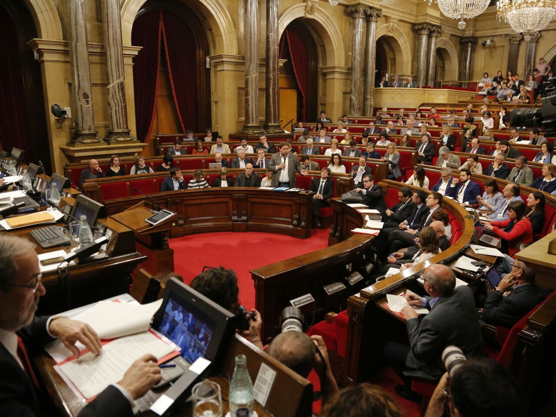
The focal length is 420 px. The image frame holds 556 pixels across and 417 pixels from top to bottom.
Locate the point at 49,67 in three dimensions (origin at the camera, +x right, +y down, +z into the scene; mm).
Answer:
(-4540, -2796, 8444)

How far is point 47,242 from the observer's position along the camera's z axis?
2638 mm

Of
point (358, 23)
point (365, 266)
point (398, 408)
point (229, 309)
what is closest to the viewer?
point (398, 408)

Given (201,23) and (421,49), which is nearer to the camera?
(201,23)

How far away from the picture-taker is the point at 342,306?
3.90 m

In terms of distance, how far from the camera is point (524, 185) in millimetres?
5690

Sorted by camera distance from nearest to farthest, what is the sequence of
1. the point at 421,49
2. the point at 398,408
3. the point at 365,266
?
1. the point at 398,408
2. the point at 365,266
3. the point at 421,49

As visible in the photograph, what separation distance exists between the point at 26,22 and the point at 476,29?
1871cm

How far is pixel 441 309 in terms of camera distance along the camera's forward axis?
235cm

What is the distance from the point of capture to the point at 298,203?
6.43 m

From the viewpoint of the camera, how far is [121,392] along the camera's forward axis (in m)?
1.17

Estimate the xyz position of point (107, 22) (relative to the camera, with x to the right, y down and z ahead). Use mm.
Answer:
(-3396, -3701, 8417)

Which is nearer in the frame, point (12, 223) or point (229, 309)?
point (229, 309)

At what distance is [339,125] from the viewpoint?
38.9 ft

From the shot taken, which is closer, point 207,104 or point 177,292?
point 177,292

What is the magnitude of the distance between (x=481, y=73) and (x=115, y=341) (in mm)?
22583

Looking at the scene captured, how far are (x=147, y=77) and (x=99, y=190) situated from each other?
591 centimetres

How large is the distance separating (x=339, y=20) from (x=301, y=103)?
3046 mm

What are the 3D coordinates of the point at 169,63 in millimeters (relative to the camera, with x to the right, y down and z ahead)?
(-2919, -3918, 11386)

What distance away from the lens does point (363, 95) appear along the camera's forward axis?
49.0ft

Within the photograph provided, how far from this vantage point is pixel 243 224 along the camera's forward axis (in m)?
6.70

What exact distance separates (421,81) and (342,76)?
4.25m

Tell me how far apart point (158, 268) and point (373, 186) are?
3.27m
